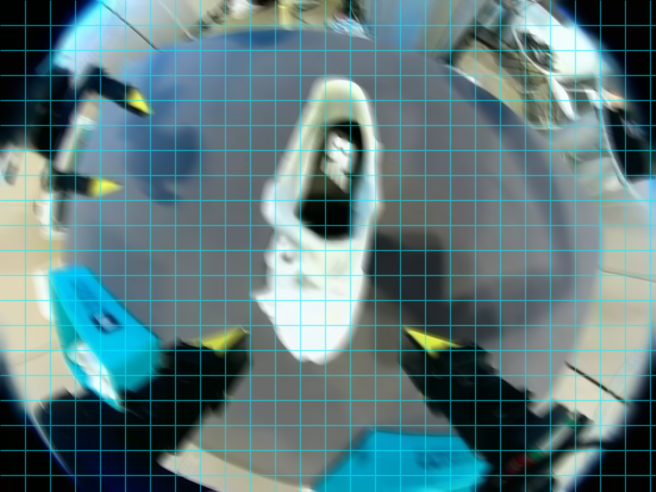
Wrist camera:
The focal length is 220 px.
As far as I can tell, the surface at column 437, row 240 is 10.0 inches from the camera.
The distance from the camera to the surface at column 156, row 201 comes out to 10.8 inches.
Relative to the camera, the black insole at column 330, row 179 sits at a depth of 8.7 inches.
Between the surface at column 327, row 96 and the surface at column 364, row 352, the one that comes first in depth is the surface at column 327, row 96.
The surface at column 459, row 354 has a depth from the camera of 2.6 inches.
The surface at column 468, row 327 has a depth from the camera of 10.1 inches.
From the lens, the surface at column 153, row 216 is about 10.9 inches away.
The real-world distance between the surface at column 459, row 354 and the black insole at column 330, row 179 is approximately 7.9 inches.
